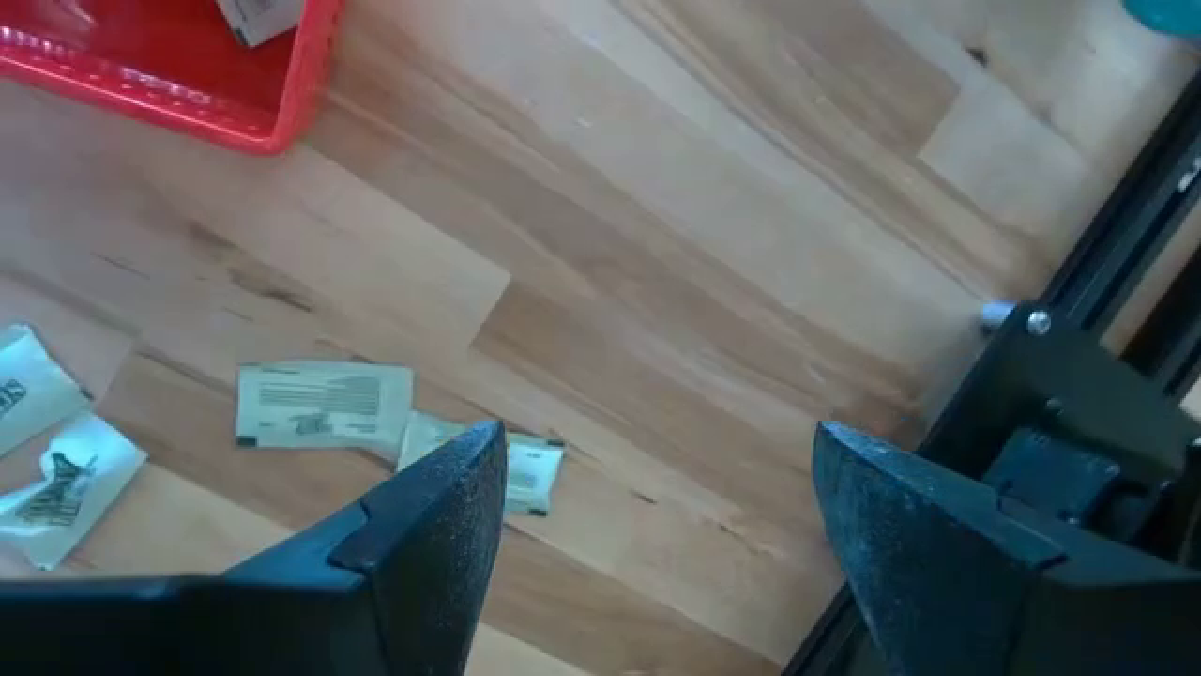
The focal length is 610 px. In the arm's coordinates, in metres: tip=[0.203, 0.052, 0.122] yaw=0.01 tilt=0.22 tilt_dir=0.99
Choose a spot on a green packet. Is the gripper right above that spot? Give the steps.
Green packet: at (535, 453)
Going straight down, the gripper lands at: (594, 325)
Error right in the image: about -0.025 m
Error up in the image: about -0.053 m
Image right, in the arm's axes = (cos(yaw), sin(yaw)) = (cos(0.01), sin(0.01)) = (1.000, 0.010)
Image up, in the arm's axes = (-sin(yaw), cos(yaw)) = (-0.010, 1.000)
Move = error right * image right + error up * image up = -0.025 * (1.000, 0.010) + (-0.053) * (-0.010, 1.000) = (-0.024, -0.053) m
Target = tip + move = (0.203, 0.052) + (-0.024, -0.053) = (0.179, -0.001) m
Length of the move = sqrt((-0.024)^2 + (-0.053)^2) = 0.058 m
Lined up (within 0.02 m)? 0.058 >= 0.02, so no
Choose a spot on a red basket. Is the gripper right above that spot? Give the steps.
Red basket: at (143, 57)
Going straight down, the gripper lands at: (594, 325)
Error right in the image: about -0.155 m
Error up in the image: about 0.096 m
Image right, in the arm's axes = (cos(yaw), sin(yaw)) = (cos(0.01), sin(0.01)) = (1.000, 0.010)
Image up, in the arm's axes = (-sin(yaw), cos(yaw)) = (-0.010, 1.000)
Move = error right * image right + error up * image up = -0.155 * (1.000, 0.010) + 0.096 * (-0.010, 1.000) = (-0.156, 0.094) m
Target = tip + move = (0.203, 0.052) + (-0.156, 0.094) = (0.047, 0.146) m
Length of the move = sqrt((-0.156)^2 + 0.094^2) = 0.182 m
Lined up (within 0.02 m)? 0.182 >= 0.02, so no
